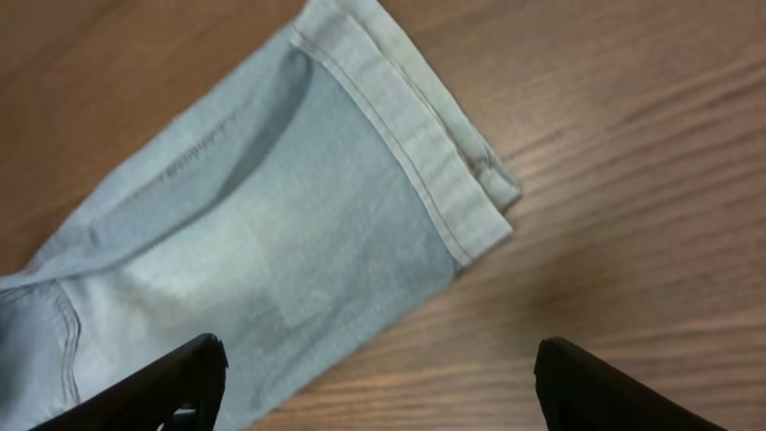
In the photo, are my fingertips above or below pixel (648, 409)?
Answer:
The fingertips appear above pixel (648, 409) in the photo.
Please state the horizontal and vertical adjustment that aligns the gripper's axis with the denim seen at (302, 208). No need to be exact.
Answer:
Go 6 centimeters left and 4 centimeters down.
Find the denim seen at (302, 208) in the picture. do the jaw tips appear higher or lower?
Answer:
The jaw tips are lower in the picture.
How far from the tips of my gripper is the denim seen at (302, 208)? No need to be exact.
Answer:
Around 20 centimeters to the denim.
